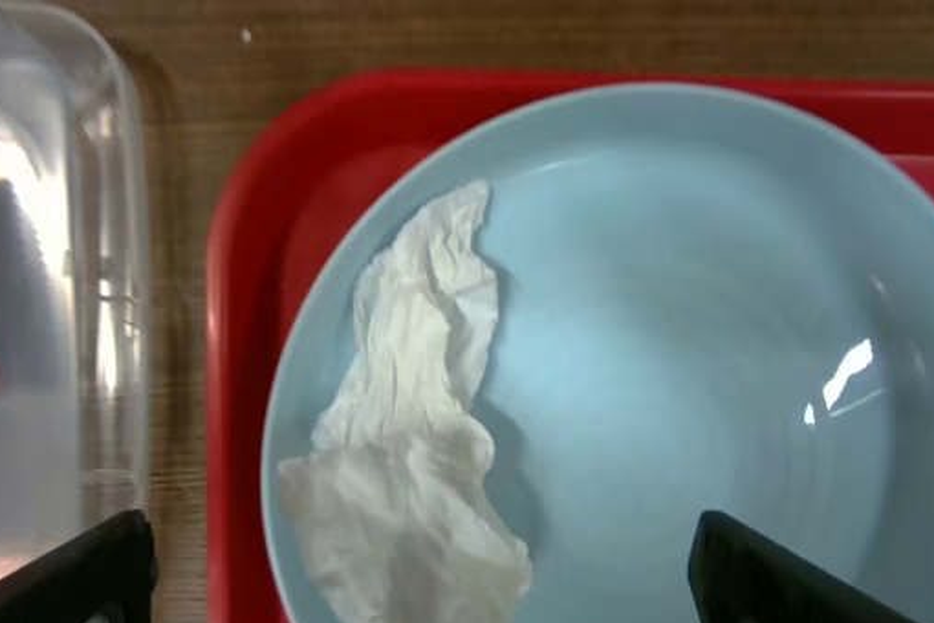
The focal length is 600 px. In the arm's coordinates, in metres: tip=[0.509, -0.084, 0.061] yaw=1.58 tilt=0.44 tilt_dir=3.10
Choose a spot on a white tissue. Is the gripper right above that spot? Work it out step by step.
White tissue: at (412, 457)
Going straight down, the gripper lands at: (417, 465)
Error right in the image ≈ -0.002 m
Error up in the image ≈ 0.001 m
Image right, in the arm's axes = (cos(yaw), sin(yaw)) = (cos(1.58), sin(1.58)) = (-0.009, 1.000)
Image up, in the arm's axes = (-sin(yaw), cos(yaw)) = (-1.000, -0.009)
Move = error right × image right + error up × image up = -0.002 × (-0.009, 1.000) + 0.001 × (-1.000, -0.009) = (-0.001, -0.002) m
Goal = tip + move = (0.509, -0.084) + (-0.001, -0.002) = (0.508, -0.086) m
Length of the move = √((-0.001)² + (-0.002)²) = 0.002 m
Lined up (within 0.02 m)? 0.002 < 0.02, so yes
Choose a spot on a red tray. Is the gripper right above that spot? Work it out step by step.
Red tray: at (255, 275)
Going straight down, the gripper lands at: (417, 465)
Error right in the image ≈ -0.043 m
Error up in the image ≈ 0.046 m
Image right, in the arm's axes = (cos(yaw), sin(yaw)) = (cos(1.58), sin(1.58)) = (-0.009, 1.000)
Image up, in the arm's axes = (-sin(yaw), cos(yaw)) = (-1.000, -0.009)
Move = error right × image right + error up × image up = -0.043 × (-0.009, 1.000) + 0.046 × (-1.000, -0.009) = (-0.046, -0.043) m
Goal = tip + move = (0.509, -0.084) + (-0.046, -0.043) = (0.463, -0.127) m
Length of the move = √((-0.046)² + (-0.043)²) = 0.063 m
Lined up (within 0.02 m)? 0.063 ≥ 0.02, so no
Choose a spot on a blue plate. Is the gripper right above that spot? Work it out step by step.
Blue plate: at (702, 314)
Going straight down, the gripper lands at: (417, 465)
Error right in the image ≈ 0.078 m
Error up in the image ≈ 0.038 m
Image right, in the arm's axes = (cos(yaw), sin(yaw)) = (cos(1.58), sin(1.58)) = (-0.009, 1.000)
Image up, in the arm's axes = (-sin(yaw), cos(yaw)) = (-1.000, -0.009)
Move = error right × image right + error up × image up = 0.078 × (-0.009, 1.000) + 0.038 × (-1.000, -0.009) = (-0.039, 0.078) m
Goal = tip + move = (0.509, -0.084) + (-0.039, 0.078) = (0.470, -0.006) m
Length of the move = √((-0.039)² + 0.078²) = 0.087 m
Lined up (within 0.02 m)? 0.087 ≥ 0.02, so no
